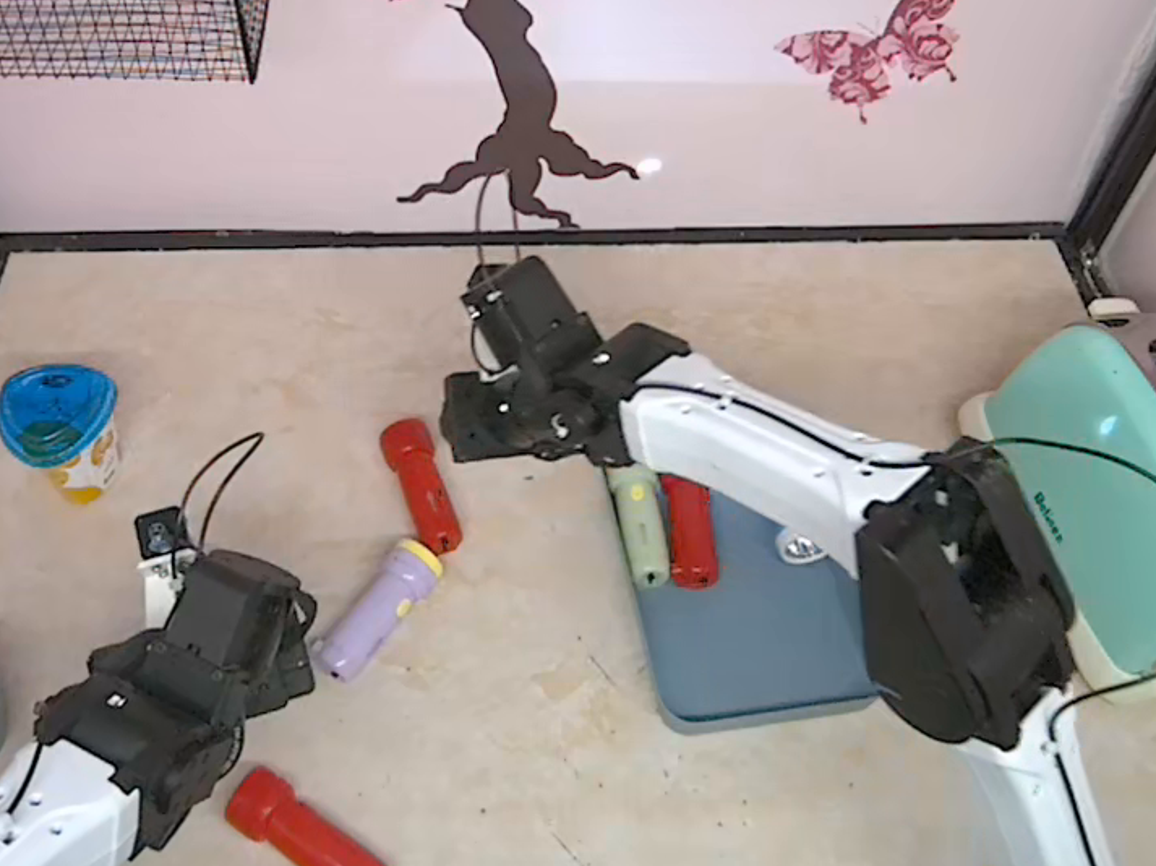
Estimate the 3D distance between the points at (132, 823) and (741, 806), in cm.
48.3
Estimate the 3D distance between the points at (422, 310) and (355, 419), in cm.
14.8
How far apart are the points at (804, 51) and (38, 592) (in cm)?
85.8
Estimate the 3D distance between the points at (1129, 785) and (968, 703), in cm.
44.1
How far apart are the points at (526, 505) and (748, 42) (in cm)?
48.7
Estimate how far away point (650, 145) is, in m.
1.223
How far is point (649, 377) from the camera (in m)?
0.705
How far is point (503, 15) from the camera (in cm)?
109.2
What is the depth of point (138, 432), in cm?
108.4
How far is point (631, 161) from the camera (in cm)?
122.4
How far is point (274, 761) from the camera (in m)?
0.884
